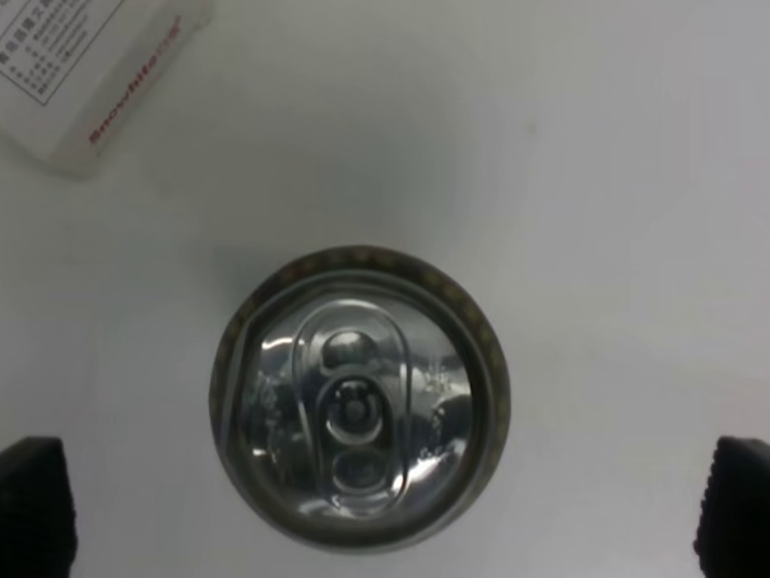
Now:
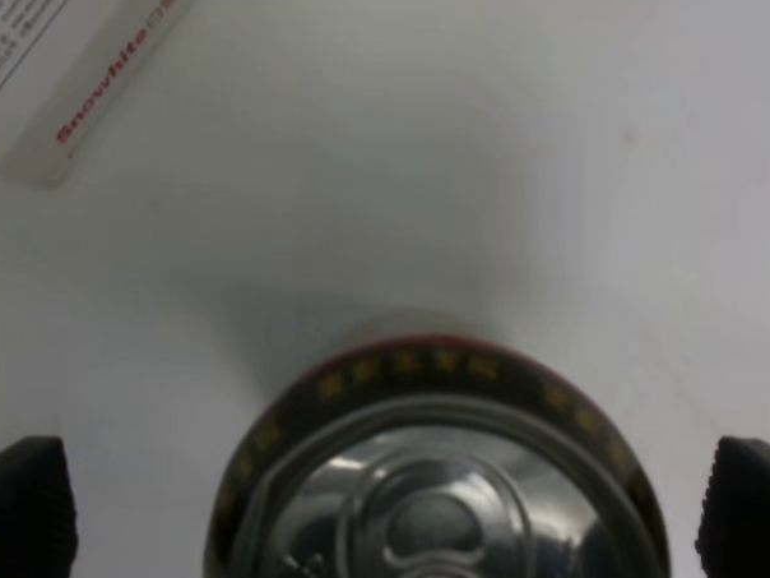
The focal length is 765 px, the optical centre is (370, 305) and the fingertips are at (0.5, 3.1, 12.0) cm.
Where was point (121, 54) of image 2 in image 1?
[138, 75]
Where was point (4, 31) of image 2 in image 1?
[50, 59]
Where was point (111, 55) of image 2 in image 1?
[130, 76]
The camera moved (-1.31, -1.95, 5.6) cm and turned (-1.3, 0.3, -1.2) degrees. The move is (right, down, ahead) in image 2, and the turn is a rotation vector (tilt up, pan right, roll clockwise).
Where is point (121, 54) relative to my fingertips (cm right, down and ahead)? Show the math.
Match in image 1: (138, 75)
Lens distortion: small
Corrected for the turn = (138, 75) rotated by (1.3, -0.3, 1.2) degrees = (137, 51)
Disparity in x = 137 − 121 = 16 px
Pixels from centre = 137 − 370 = -233 px
Depth = (focal length × move right − pixels from centre × move ahead) ÷ disparity = (765 × (-1.31) − (-233) × 5.6) ÷ 16 = (-1002.15 − (-1304.8)) ÷ 16 = 302.65 ÷ 16 = 18.9 cm
Right of the camera = (x − centre x) × depth ÷ focal length = (121 − 370) × 18.9 ÷ 765 = -6.2 cm
Down from the camera = (y − centre y) × depth ÷ focal length = (54 − 305) × 18.9 ÷ 765 = -6.2 cm
Offset = (right, down, depth) − fingertips = (-6.2, -6.2, 18.9) − (0.5, 3.1, 12.0) = (-6.7, -9.3, 6.9) cm
If I closed now, would that point be between the fingertips? no
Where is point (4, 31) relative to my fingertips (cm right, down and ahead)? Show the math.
Match in image 1: (50, 59)
Lens distortion: small
Corrected for the turn = (50, 59) rotated by (1.3, -0.3, 1.2) degrees = (48, 32)
Disparity in x = 48 − 4 = 44 px
Pixels from centre = 48 − 370 = -322 px
Depth = (focal length × move right − pixels from centre × move ahead) ÷ disparity = (765 × (-1.31) − (-322) × 5.6) ÷ 44 = (-1002.15 − (-1803.2)) ÷ 44 = 801.05 ÷ 44 = 18.2 cm
Right of the camera ≈ -8.6 cm
Down from the camera ≈ -6.4 cm
Offset = (right, down, depth) − fingertips = (-8.6, -6.4, 18.2) − (0.5, 3.1, 12.0) = (-9.1, -9.5, 6.2) cm
If I closed now, would that point be between the fingertips? no
